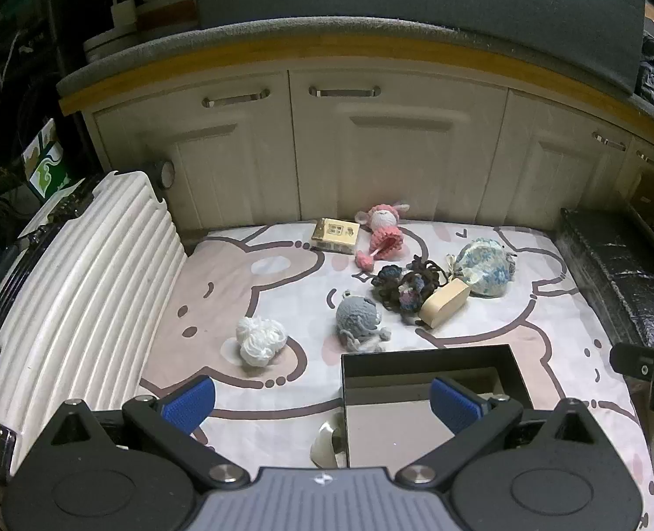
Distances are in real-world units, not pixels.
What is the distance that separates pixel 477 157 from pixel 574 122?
0.706 feet

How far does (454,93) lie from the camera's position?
42.6 cm

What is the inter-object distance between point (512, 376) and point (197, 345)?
0.394 meters

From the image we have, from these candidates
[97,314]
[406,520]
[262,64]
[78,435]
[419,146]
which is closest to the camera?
[406,520]

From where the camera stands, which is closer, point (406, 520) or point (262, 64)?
point (406, 520)

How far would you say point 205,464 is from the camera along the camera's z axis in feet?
0.193

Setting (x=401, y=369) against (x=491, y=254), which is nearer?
(x=401, y=369)

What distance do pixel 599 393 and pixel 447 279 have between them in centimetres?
29.2

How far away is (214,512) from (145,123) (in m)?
0.546

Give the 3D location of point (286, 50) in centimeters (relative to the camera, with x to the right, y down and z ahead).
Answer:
(-5.1, -28.8, 37.0)

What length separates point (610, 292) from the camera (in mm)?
400

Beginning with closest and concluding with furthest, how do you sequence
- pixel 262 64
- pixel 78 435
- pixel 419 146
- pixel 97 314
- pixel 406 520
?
1. pixel 406 520
2. pixel 78 435
3. pixel 97 314
4. pixel 262 64
5. pixel 419 146

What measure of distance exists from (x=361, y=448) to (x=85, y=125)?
644mm

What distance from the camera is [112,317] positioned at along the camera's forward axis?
341mm

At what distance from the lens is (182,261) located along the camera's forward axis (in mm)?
532

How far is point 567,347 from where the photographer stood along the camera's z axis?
0.385 metres

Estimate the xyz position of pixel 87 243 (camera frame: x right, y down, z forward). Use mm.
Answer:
(-272, -35, 307)

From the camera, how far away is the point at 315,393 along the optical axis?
350 mm

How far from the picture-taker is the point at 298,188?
1.789ft

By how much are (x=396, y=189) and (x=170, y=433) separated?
0.536m

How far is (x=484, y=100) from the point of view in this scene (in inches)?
16.92

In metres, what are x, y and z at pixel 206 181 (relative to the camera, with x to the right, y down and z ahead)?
(-0.200, -0.145, 0.520)

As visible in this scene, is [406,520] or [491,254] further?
[491,254]
